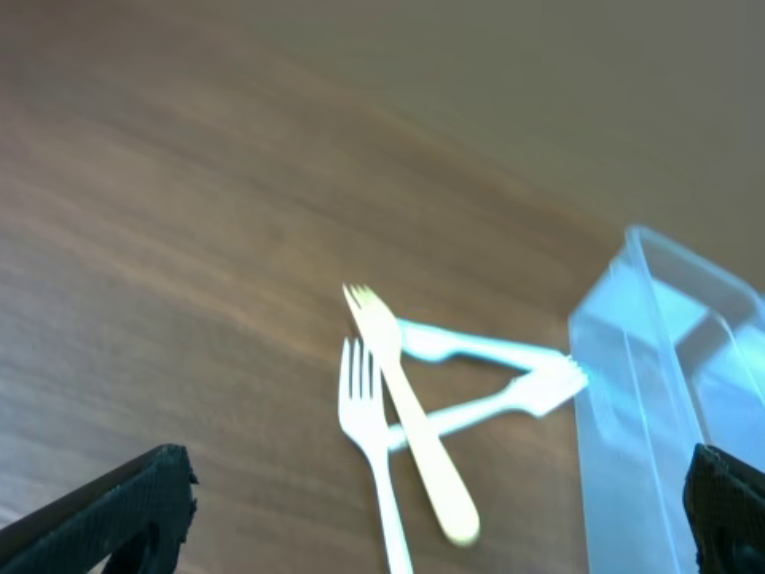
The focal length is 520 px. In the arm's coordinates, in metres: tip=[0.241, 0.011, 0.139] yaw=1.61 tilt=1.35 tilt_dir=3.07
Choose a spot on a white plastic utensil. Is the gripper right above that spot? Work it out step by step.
White plastic utensil: pixel (451, 503)
Where the gripper would land: below the image
Offset right in the image ≈ 0.079 m
Offset up in the image ≈ 0.079 m
Image right, in the arm's axes = (cos(yaw), sin(yaw)) = (cos(1.61), sin(1.61)) = (-0.039, 0.999)
Image up, in the arm's axes = (-sin(yaw), cos(yaw)) = (-0.999, -0.039)
Move = offset right · image right + offset up · image up = 0.079 · (-0.039, 0.999) + 0.079 · (-0.999, -0.039) = (-0.082, 0.076) m
Target = tip + move = (0.241, 0.011) + (-0.082, 0.076) = (0.159, 0.087) m
Distance to move = √((-0.082)² + 0.076²) = 0.112 m
Lined up (within 0.02 m)? 0.112 ≥ 0.02, so no
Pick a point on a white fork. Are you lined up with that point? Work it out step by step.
White fork: pixel (360, 388)
Where the gripper would land: below the image
Offset right in the image ≈ 0.025 m
Offset up in the image ≈ 0.138 m
Image right, in the arm's axes = (cos(yaw), sin(yaw)) = (cos(1.61), sin(1.61)) = (-0.039, 0.999)
Image up, in the arm's axes = (-sin(yaw), cos(yaw)) = (-0.999, -0.039)
Move = offset right · image right + offset up · image up = 0.025 · (-0.039, 0.999) + 0.138 · (-0.999, -0.039) = (-0.139, 0.020) m
Target = tip + move = (0.241, 0.011) + (-0.139, 0.020) = (0.102, 0.031) m
Distance to move = √((-0.139)² + 0.020²) = 0.140 m
Lined up (within 0.02 m)? 0.140 ≥ 0.02, so no
